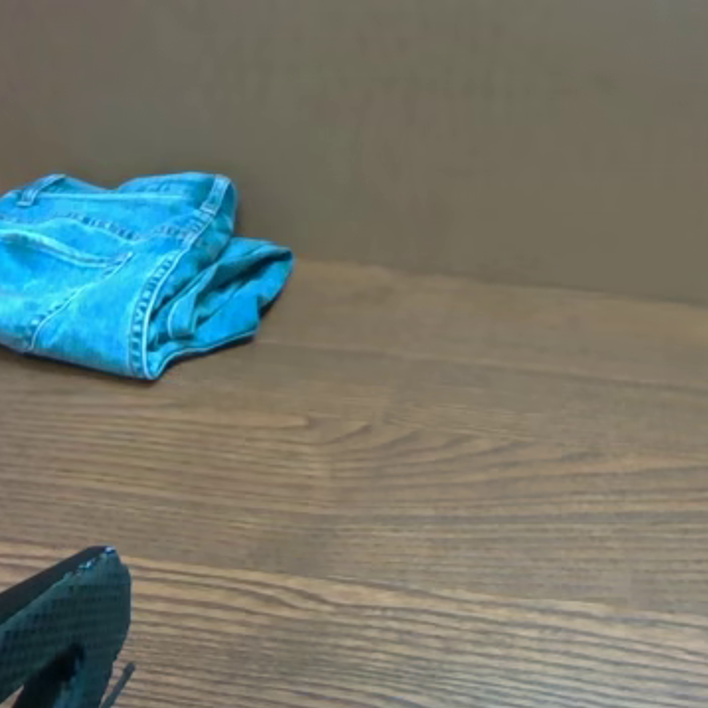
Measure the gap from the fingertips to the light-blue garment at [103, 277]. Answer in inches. About 16.7 inches
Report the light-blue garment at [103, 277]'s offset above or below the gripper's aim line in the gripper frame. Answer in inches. Down by 2.9 inches
